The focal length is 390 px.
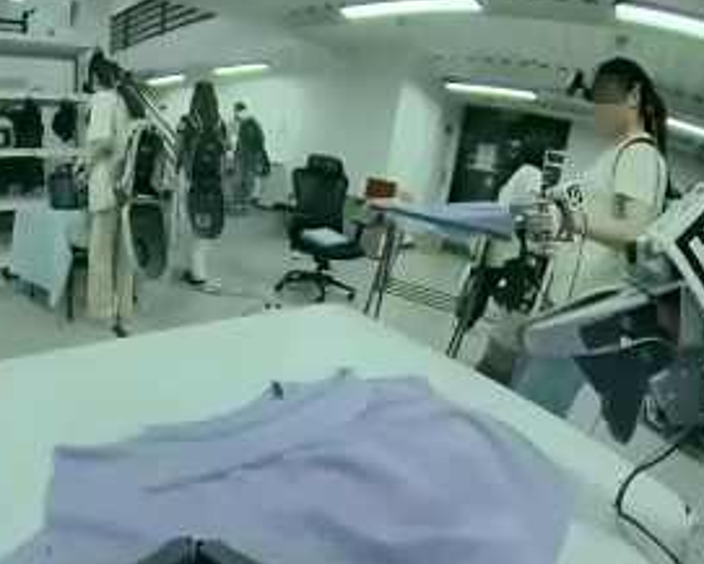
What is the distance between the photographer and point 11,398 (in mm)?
261

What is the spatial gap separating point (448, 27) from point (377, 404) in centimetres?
528.4

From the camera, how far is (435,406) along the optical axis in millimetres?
418

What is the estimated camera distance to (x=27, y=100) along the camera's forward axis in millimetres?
2063

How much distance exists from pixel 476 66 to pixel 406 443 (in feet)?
20.816

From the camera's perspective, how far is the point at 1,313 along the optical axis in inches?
70.01

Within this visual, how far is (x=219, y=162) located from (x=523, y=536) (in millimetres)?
3133

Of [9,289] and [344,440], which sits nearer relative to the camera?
[344,440]

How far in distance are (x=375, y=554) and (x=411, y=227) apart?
114.0 cm

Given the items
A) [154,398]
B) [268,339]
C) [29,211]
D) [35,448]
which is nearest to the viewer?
[35,448]

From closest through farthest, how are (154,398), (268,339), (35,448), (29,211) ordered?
(35,448) → (154,398) → (268,339) → (29,211)

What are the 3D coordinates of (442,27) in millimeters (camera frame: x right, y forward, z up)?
(1218, 4547, 2915)

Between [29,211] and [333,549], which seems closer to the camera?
[333,549]

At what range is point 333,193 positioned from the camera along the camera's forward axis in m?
3.489

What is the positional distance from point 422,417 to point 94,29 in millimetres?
4010

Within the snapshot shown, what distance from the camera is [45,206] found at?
195.2 cm

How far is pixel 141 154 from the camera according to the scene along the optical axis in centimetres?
186.1

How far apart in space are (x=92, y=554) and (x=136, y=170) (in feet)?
6.914

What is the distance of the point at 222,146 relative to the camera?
117.50 inches

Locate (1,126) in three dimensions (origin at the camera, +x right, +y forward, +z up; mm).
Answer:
(-2399, 2070, 1307)

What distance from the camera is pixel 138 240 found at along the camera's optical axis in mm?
1945

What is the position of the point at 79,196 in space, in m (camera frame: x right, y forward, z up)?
(-1.596, 2.012, 0.598)
